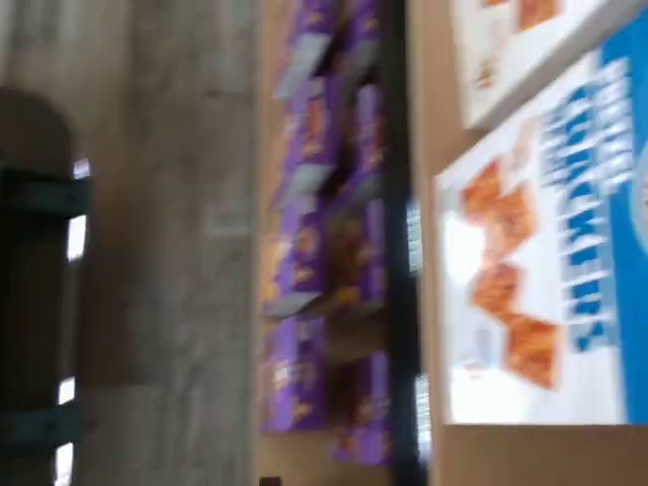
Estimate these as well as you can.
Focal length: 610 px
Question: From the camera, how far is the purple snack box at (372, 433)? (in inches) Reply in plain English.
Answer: Seen from the camera, the purple snack box at (372, 433) lies at a depth of 31.0 in.

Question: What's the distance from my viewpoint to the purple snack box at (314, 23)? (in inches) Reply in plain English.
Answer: The camera is separated from the purple snack box at (314, 23) by 35.3 in.

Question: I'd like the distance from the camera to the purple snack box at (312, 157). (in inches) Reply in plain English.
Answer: The distance from the camera to the purple snack box at (312, 157) comes out to 33.2 in.

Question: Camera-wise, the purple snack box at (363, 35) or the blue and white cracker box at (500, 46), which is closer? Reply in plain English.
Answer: Of the purple snack box at (363, 35) and the blue and white cracker box at (500, 46), nearest the camera position is the blue and white cracker box.

